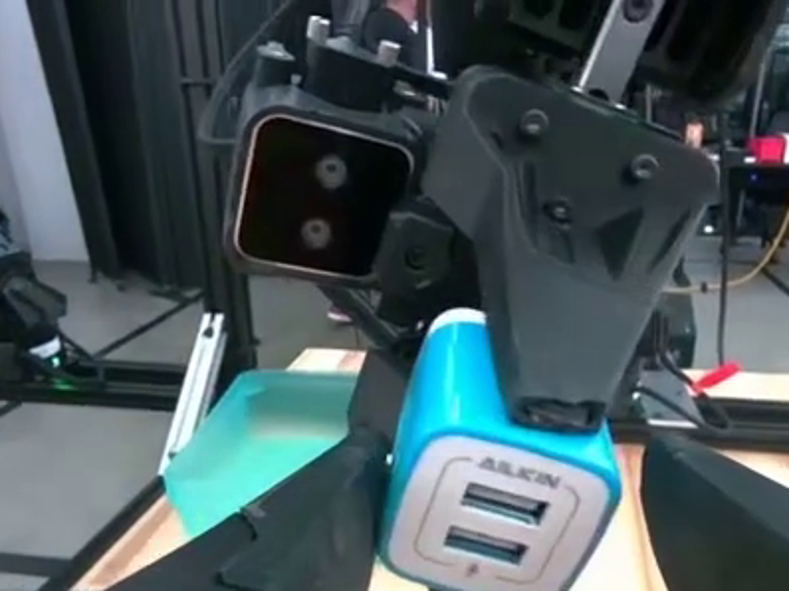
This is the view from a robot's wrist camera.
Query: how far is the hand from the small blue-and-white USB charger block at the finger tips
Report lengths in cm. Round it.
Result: The gap is 2 cm.
